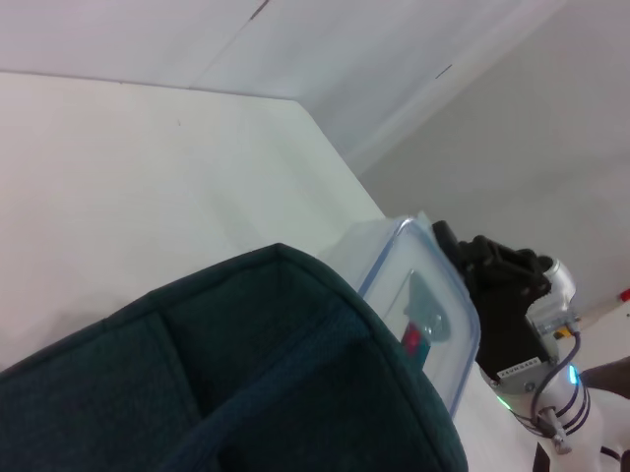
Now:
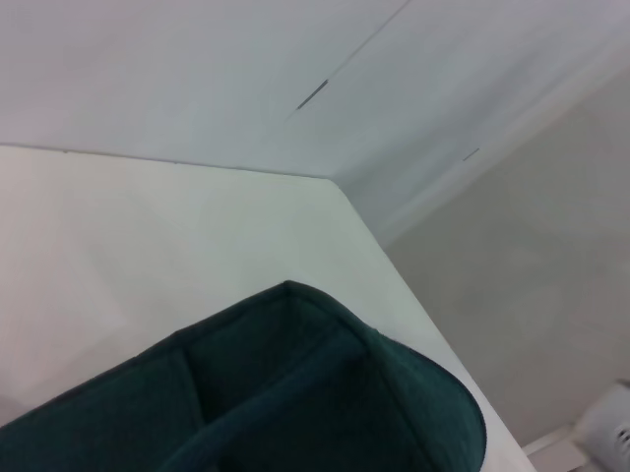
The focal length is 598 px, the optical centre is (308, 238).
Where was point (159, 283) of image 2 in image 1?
[106, 209]
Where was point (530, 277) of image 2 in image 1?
[503, 198]
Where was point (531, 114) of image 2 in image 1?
[503, 27]
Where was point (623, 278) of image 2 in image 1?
[595, 195]
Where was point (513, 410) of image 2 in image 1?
hidden
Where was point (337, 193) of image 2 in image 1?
[301, 115]
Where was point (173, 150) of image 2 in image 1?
[116, 69]
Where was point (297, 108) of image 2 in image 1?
[249, 20]
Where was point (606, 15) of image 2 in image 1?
out of view
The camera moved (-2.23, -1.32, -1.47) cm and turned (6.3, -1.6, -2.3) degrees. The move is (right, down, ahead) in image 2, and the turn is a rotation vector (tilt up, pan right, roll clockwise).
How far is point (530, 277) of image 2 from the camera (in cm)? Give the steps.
In image 1: (503, 198)
Lens distortion: small
Corrected for the turn = (503, 198) rotated by (-6.3, 1.6, 2.3) degrees = (522, 272)
Disparity in x = 522 - 530 = -8 px, too small to triangulate
Depth by eye ≈ 152.1 cm
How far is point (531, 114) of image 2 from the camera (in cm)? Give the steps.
In image 1: (503, 27)
Lens distortion: small
Corrected for the turn = (503, 27) rotated by (-6.3, 1.6, 2.3) degrees = (522, 105)
Disparity in x = 522 - 531 = -9 px, too small to triangulate
Depth by eye ≈ 122.6 cm
